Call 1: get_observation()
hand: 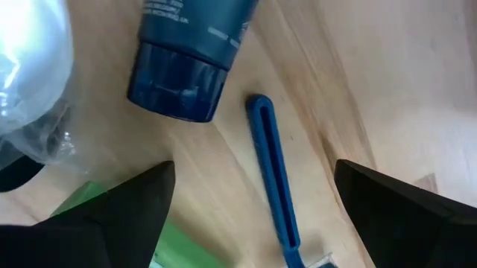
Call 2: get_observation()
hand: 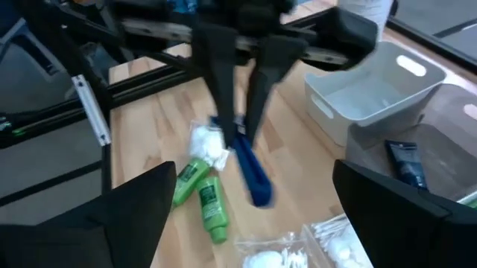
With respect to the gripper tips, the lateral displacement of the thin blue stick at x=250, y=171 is 0.5 cm to the left.
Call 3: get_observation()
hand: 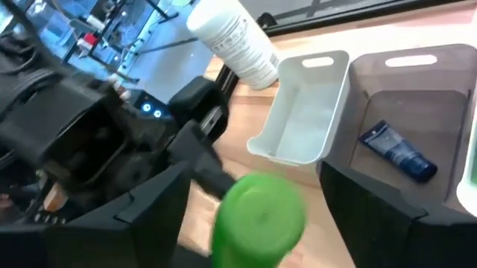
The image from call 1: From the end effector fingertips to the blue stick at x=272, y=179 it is 0.9 cm.
